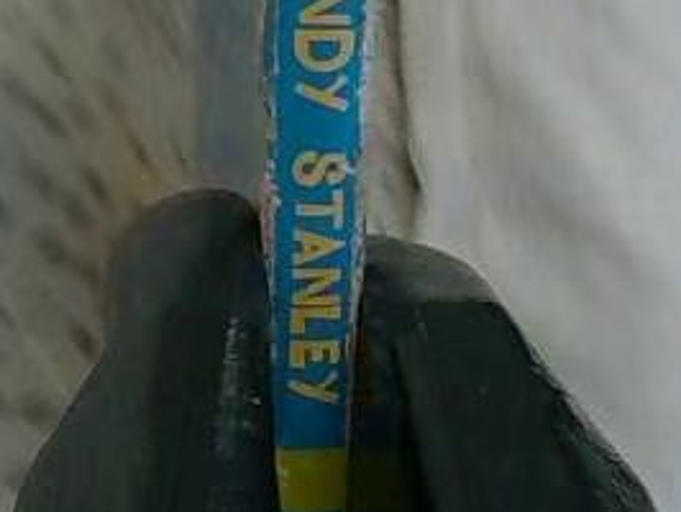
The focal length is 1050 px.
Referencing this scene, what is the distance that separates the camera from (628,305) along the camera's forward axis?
0.292 metres

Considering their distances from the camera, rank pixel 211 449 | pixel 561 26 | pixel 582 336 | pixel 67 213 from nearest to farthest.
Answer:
pixel 211 449
pixel 67 213
pixel 582 336
pixel 561 26

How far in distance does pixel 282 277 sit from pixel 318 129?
11 mm

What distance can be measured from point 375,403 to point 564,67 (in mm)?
280

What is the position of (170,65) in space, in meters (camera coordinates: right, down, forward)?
(-0.048, -0.054, 0.291)

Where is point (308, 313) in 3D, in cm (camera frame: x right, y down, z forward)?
(-0.2, 0.4, 7.7)

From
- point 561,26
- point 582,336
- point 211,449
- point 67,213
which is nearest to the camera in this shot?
point 211,449

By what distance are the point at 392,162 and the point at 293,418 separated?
0.295 metres

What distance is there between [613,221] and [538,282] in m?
0.027

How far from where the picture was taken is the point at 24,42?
0.246 metres

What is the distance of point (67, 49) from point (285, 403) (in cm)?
20.0

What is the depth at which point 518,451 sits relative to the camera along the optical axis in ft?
0.218

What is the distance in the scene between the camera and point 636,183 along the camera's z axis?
30.9 cm

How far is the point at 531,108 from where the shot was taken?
337mm

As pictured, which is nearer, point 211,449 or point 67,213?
point 211,449

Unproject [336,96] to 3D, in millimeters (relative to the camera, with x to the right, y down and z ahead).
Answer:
(0, -11, 74)

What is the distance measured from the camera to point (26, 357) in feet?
0.698

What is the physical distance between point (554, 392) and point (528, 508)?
11 mm

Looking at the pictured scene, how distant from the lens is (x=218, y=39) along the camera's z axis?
317 millimetres

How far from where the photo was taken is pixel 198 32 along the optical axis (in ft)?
1.017

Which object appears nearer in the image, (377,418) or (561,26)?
(377,418)

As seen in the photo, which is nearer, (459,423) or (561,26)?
(459,423)

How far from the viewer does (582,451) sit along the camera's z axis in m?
0.068
